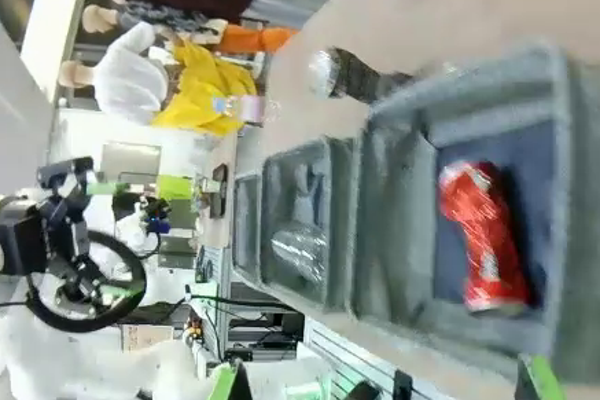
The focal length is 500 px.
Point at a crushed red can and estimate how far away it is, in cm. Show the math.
Position in the image: (471, 194)
Opposite edges: (463, 161), (500, 309)
Span in the image = √((500 − 463)² + (309 − 161)²) = 153 px
Real span ≈ 12.7 cm
Depth = focal length × real span ÷ span in the image = 500 × 12.7 ÷ 153 = 41.5 cm
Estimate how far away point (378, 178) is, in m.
0.530
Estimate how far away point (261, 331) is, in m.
2.644
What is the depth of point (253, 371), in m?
1.089
